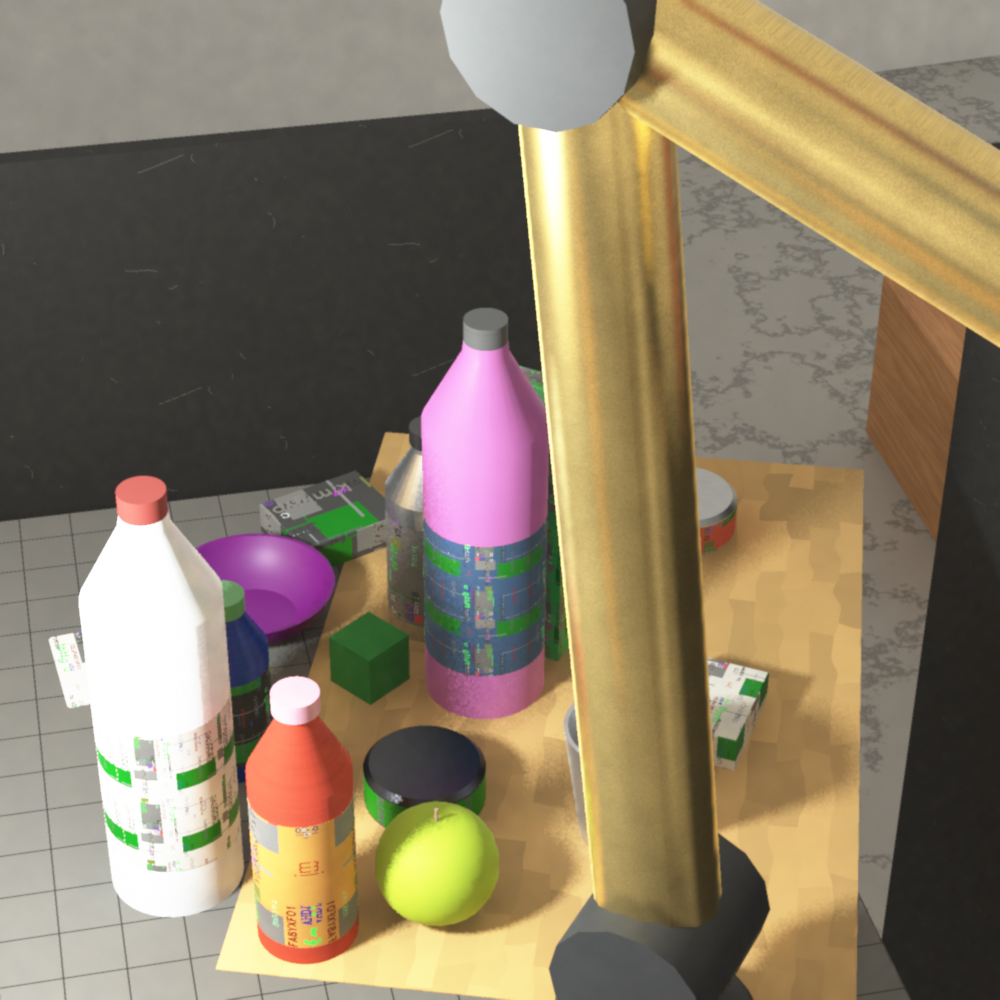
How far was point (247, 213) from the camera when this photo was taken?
203.6 cm

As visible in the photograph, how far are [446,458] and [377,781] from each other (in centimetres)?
22.5

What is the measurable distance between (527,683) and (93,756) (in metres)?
0.32

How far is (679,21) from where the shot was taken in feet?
3.45

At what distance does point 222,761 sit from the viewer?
1.51 m

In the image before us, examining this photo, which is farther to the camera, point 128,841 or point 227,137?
point 227,137

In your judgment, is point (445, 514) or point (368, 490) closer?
point (445, 514)

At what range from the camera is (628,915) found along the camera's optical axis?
1352 millimetres

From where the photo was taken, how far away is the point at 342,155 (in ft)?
6.64

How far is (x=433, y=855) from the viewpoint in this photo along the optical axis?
1506mm

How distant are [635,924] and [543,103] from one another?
0.51 meters

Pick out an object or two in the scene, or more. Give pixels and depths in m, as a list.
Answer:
- cube (369, 658): 1.712 m

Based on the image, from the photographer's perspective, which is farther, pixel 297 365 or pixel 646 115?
pixel 297 365

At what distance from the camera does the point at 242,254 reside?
6.750 ft

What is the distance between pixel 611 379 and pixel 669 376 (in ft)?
0.10

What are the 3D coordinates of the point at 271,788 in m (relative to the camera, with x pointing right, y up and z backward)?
(-0.139, -0.176, -1.444)

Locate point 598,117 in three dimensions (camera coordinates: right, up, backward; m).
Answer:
(0.044, 0.172, -1.065)

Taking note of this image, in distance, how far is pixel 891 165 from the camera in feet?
3.40
